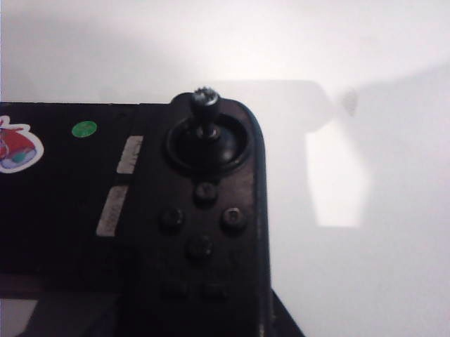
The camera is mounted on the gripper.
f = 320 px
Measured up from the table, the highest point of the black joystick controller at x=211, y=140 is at 0.062 m.
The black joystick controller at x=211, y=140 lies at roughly 0.101 m from the camera.
